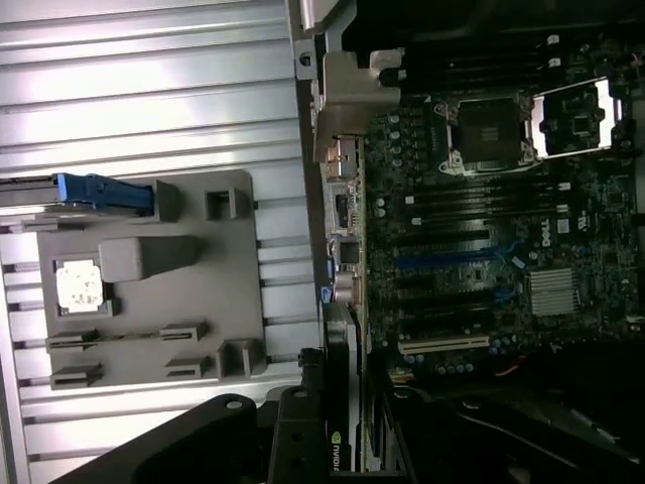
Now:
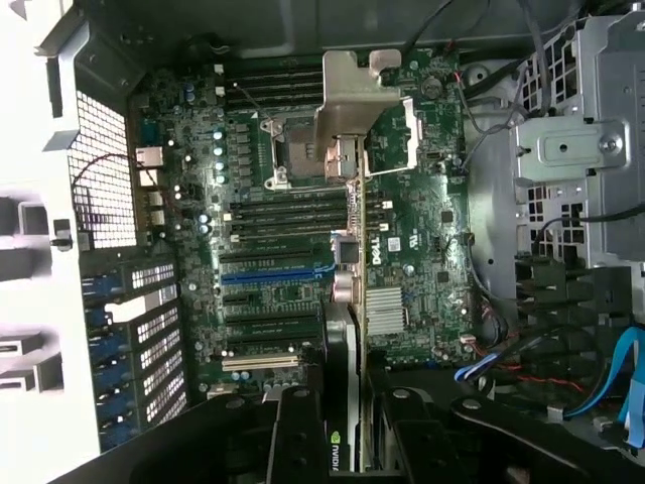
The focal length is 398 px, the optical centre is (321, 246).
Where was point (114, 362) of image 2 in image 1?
hidden
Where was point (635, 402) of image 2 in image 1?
out of view
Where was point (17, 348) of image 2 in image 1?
[192, 335]
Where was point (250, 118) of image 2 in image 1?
[424, 102]
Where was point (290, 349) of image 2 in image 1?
[467, 331]
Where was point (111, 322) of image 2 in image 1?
hidden
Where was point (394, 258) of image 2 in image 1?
[563, 240]
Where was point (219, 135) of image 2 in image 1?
[396, 119]
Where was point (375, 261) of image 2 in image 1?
[545, 243]
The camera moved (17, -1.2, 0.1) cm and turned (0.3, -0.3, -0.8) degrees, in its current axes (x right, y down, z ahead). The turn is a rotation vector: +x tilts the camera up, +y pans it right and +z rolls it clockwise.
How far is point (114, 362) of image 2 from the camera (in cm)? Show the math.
In image 1: hidden, so can't triangulate
Depth by eye ≈ 27.6 cm
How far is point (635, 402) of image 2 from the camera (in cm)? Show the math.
In image 1: out of view, so can't triangulate
Depth by eye ≈ 27.9 cm
